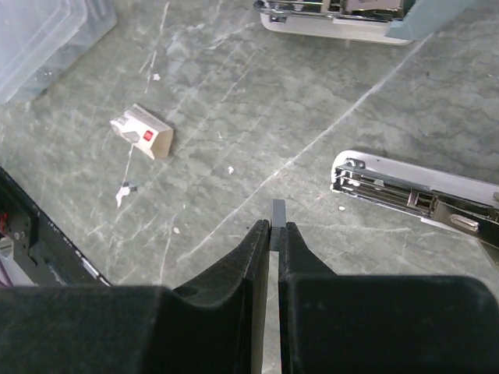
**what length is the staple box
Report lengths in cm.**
~5.2 cm

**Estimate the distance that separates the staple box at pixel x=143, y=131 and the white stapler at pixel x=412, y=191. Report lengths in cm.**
~22.8 cm

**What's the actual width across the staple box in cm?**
~3.2 cm

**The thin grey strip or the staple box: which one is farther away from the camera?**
the staple box

